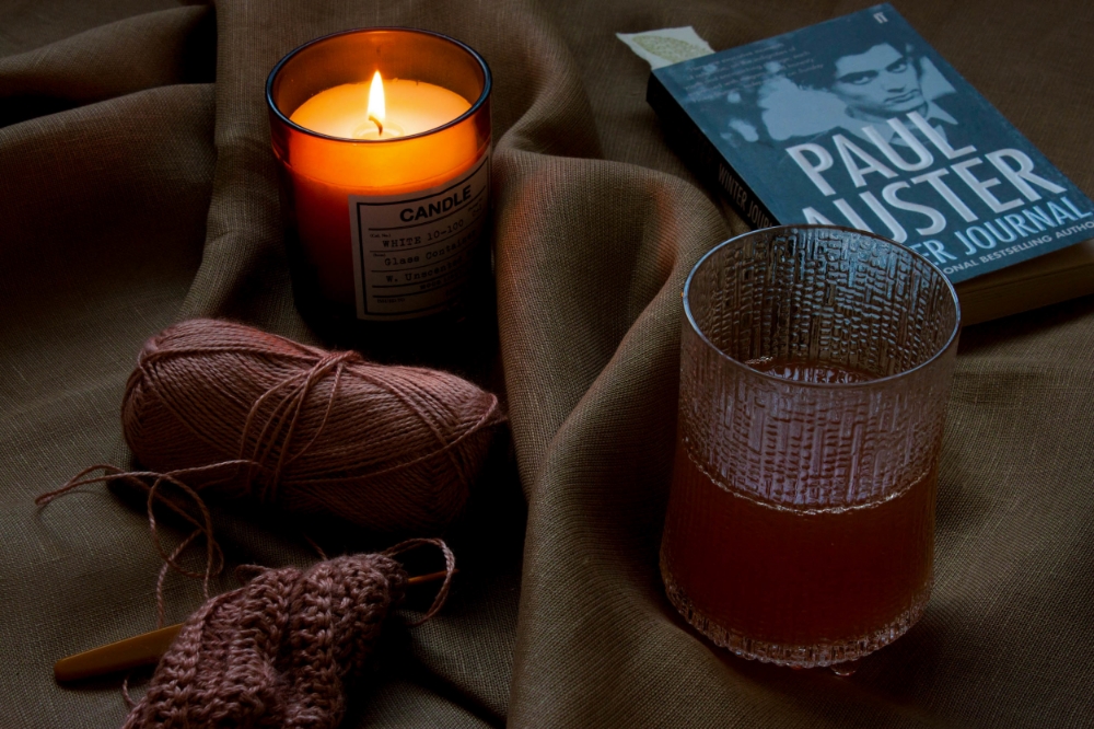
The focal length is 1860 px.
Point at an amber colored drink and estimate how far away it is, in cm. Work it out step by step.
Location: (796, 560)
Edges: (663, 550), (930, 571)
Size in the image = √((930 - 663)² + (571 - 550)²) = 268 px
Actual size ≈ 7.5 cm
Depth = focal length · actual size / size in the image = 1860 · 7.5 / 268 = 52.1 cm
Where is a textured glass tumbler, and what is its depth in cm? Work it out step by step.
Location: (809, 442)
Edges: (786, 662), (828, 229)
Size in the image = √((828 - 786)² + (662 - 229)²) = 435 px
Actual size ≈ 12.1 cm
Depth = focal length · actual size / size in the image = 1860 · 12.1 / 435 = 51.7 cm
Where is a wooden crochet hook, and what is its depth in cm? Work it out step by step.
Location: (142, 649)
Edges: (54, 672), (454, 570)
Size in the image = √((454 - 54)² + (672 - 570)²) = 413 px
Actual size ≈ 12.2 cm
Depth = focal length · actual size / size in the image = 1860 · 12.2 / 413 = 54.9 cm
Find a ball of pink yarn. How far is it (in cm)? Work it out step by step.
Location: (309, 425)
Edges: (128, 389), (483, 461)
Size in the image = √((483 - 128)² + (461 - 389)²) = 362 px
Actual size ≈ 11.3 cm
Depth = focal length · actual size / size in the image = 1860 · 11.3 / 362 = 58.1 cm
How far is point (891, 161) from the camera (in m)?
0.698
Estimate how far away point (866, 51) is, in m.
0.757
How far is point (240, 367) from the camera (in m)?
0.581
